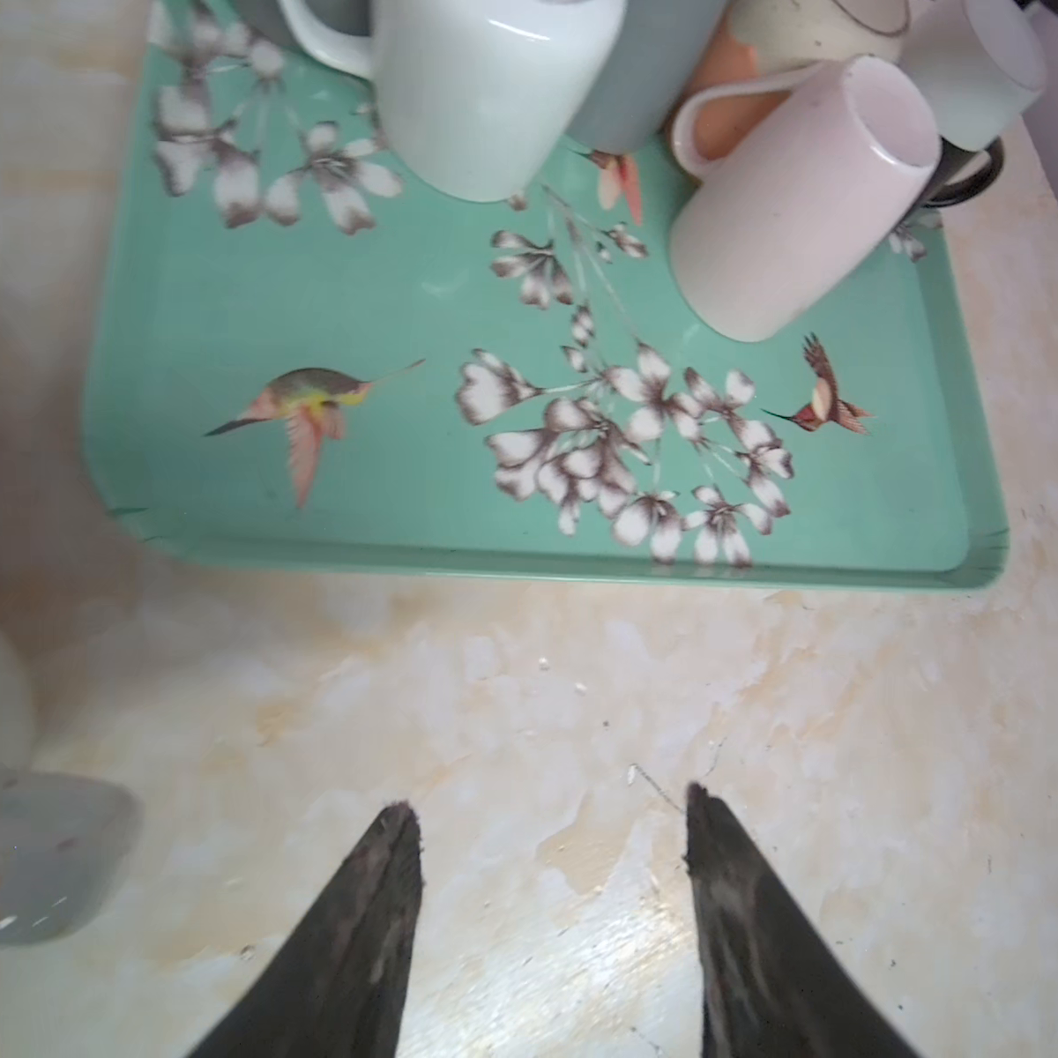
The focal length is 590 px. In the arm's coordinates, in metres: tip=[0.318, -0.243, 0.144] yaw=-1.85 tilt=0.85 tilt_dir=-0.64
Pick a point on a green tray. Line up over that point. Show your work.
Green tray: pixel (334, 302)
Spot straight below the gripper: (409, 771)
Gap right in the picture ~ -0.042 m
Gap up in the picture ~ 0.166 m
Picture right, in the arm's axes = (cos(yaw), sin(yaw)) = (cos(-1.85), sin(-1.85)) = (-0.276, -0.961)
Picture up, in the arm's axes = (-sin(yaw), cos(yaw)) = (0.961, -0.276)
Move = gap right * picture right + gap up * picture up = -0.042 * (-0.276, -0.961) + 0.166 * (0.961, -0.276) = (0.171, -0.005) m
Target = tip + move = (0.318, -0.243) + (0.171, -0.005) = (0.489, -0.248) m
Distance to move = sqrt(0.171**2 + (-0.005)**2) = 0.171 m
Lined up already (within 0.02 m)? 0.171 >= 0.02, so no
